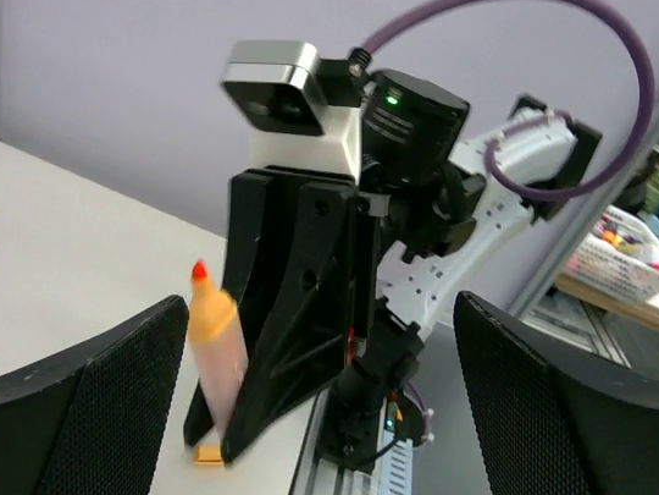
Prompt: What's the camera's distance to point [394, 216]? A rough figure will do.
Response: 0.31 m

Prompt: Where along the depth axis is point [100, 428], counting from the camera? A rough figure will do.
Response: 0.09 m

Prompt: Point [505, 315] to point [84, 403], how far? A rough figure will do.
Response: 0.10 m

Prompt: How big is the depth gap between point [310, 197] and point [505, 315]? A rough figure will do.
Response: 0.09 m

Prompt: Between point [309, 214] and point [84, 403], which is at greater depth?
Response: Point [309, 214]

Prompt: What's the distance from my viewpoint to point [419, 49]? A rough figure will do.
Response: 0.69 m

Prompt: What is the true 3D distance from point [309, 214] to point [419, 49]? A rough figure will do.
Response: 0.57 m

